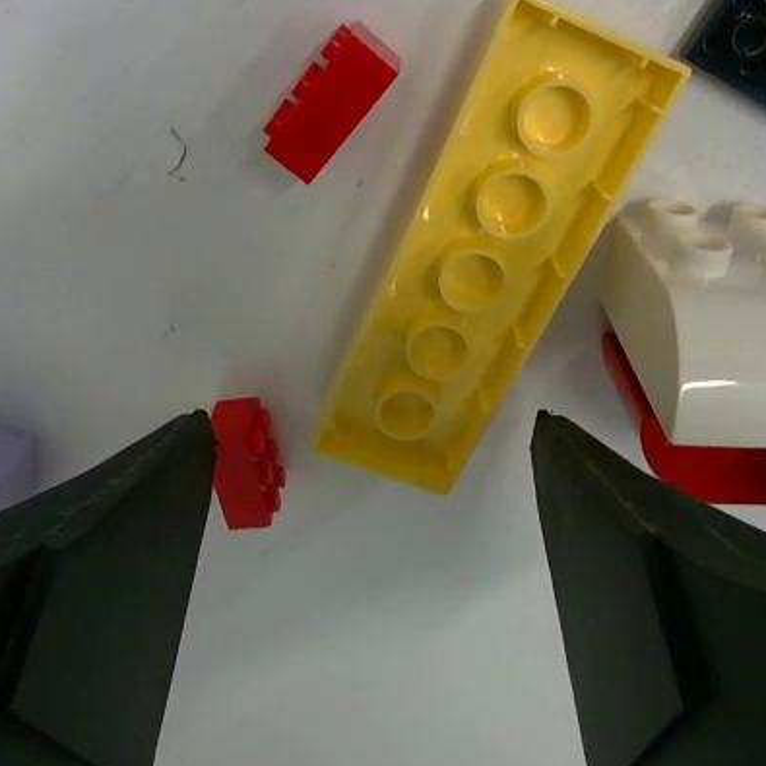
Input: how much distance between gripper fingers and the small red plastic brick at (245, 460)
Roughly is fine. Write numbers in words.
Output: three centimetres
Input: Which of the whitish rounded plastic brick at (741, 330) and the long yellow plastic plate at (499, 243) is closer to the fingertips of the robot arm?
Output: the long yellow plastic plate
